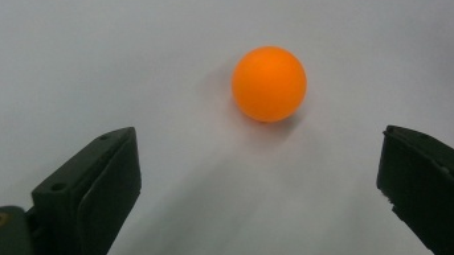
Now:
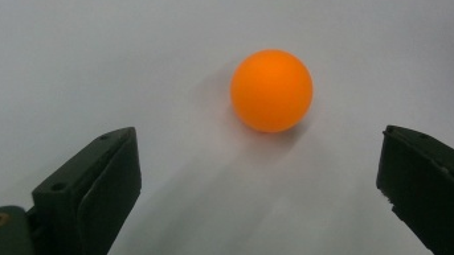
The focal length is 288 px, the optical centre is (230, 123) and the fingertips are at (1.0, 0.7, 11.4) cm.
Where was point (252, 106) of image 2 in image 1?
[251, 98]
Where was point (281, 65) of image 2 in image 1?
[278, 61]
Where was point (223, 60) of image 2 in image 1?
[224, 57]
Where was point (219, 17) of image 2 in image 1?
[220, 18]
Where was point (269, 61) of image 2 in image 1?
[267, 57]
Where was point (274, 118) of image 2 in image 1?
[272, 109]
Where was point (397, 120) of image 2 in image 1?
[387, 114]
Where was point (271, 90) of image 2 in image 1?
[268, 83]
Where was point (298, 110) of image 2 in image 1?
[293, 102]
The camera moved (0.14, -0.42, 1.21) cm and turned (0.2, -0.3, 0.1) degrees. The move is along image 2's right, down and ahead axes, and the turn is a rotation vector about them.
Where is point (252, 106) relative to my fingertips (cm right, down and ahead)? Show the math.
In image 1: (251, 98)
Lens distortion: small
Without the rotation = (251, 98) rotated by (-0.2, 0.3, -0.1) degrees = (252, 99)
Disparity in y = 99 − 106 = -7 px, too small to triangulate
Estimated depth ≈ 13.0 cm
Right of the camera = (x − centre x) × depth / focal length = (252 − 230) × 13.0 / 288 = 1.0 cm
Down from the camera = (y − centre y) × depth / focal length = (106 − 123) × 13.0 / 288 = -0.8 cm
From the fingertips = (right, down, depth) − fingertips = (1.0, -0.8, 13.0) − (1.0, 0.7, 11.4) = (0.0, -1.5, 1.6) cm
Between the fingers? no
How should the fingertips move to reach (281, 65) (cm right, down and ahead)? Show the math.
In image 1: (278, 61)
Lens distortion: small
Without the rotation = (278, 61) rotated by (-0.2, 0.3, -0.1) degrees = (279, 62)
Disparity in y = 62 − 65 = -3 px, too small to triangulate
Estimated depth ≈ 12.6 cm
Right of the camera = (x − centre x) × depth / focal length = (281 − 230) × 12.6 / 288 = 2.2 cm
Down from the camera = (y − centre y) × depth / focal length = (65 − 123) × 12.6 / 288 = -2.5 cm
From the fingertips = (right, down, depth) − fingertips = (2.2, -2.5, 12.6) − (1.0, 0.7, 11.4) = (1.2, -3.2, 1.2) cm
Between the fingers? no
